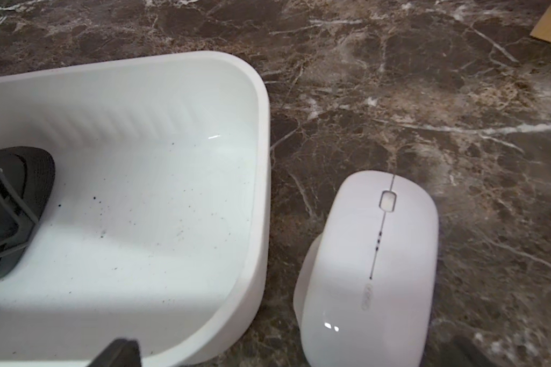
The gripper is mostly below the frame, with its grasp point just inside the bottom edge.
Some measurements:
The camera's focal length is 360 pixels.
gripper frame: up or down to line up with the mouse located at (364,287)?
For pointing at the mouse located at (364,287), the required vertical shift in gripper coordinates is down.
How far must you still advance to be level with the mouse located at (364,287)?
The approach depth from the fingertips to the mouse located at (364,287) is about 6 cm.
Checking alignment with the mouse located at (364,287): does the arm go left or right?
For alignment with the mouse located at (364,287), the direction of travel is right.
